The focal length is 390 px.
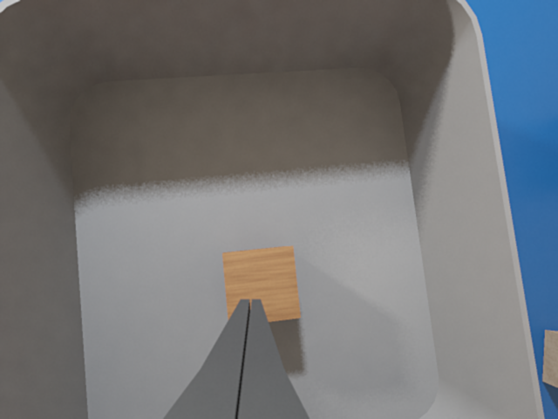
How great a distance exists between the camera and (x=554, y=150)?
245 mm

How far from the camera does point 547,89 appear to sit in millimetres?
248

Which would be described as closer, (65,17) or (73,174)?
(65,17)

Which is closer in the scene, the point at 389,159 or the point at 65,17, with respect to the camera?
the point at 65,17

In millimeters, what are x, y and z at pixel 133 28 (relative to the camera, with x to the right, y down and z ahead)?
(-63, -78, 167)

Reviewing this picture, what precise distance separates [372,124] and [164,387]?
0.185m

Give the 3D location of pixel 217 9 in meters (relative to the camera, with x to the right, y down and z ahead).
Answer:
(-0.025, -0.083, 0.160)

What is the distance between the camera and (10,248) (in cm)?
14.2

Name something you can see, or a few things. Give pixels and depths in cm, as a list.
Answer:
- bin [255, 162]: 21.8 cm
- cube [262, 280]: 17.9 cm

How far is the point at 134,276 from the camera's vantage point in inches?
8.06

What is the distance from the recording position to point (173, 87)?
217 millimetres

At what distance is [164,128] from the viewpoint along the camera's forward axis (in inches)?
8.43

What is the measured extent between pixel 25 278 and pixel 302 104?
6.35 inches

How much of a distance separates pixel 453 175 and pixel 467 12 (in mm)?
70

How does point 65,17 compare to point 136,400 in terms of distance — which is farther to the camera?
point 136,400

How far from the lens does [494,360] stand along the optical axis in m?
0.168

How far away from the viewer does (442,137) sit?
7.52 inches

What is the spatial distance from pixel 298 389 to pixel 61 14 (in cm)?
20.7
